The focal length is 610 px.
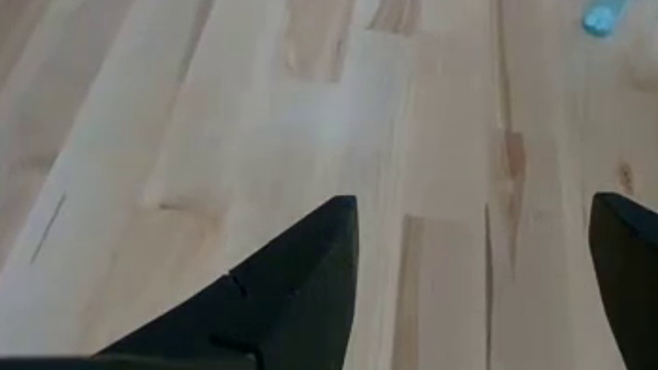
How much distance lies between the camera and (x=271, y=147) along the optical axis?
0.338 metres

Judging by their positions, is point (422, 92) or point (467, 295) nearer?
point (467, 295)

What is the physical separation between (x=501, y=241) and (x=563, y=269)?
35mm

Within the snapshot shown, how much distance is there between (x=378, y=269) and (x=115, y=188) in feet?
0.446

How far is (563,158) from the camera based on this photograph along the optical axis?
1.112 ft

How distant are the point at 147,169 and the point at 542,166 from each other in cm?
21.2

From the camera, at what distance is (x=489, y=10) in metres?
0.400

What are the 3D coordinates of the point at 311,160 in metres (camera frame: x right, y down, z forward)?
(-0.008, -0.014, 0.335)

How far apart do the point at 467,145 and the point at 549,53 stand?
0.100 m

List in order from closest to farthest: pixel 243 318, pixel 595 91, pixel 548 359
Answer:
pixel 243 318 → pixel 548 359 → pixel 595 91

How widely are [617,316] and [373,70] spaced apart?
29.2 centimetres

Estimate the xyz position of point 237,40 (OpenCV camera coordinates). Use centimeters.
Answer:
(-5.4, -8.8, 37.7)

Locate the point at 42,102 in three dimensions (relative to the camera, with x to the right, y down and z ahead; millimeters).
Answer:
(-150, -45, 349)

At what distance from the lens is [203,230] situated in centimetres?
31.3

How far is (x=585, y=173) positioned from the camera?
1.097 ft

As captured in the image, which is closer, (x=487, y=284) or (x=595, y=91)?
(x=487, y=284)

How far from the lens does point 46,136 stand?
1.110ft

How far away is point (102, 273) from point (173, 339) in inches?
9.91

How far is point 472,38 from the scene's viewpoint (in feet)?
1.264

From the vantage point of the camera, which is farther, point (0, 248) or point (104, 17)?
point (104, 17)

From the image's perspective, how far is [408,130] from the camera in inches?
13.65

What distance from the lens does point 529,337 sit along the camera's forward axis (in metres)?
0.287

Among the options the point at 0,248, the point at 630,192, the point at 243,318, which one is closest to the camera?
the point at 243,318
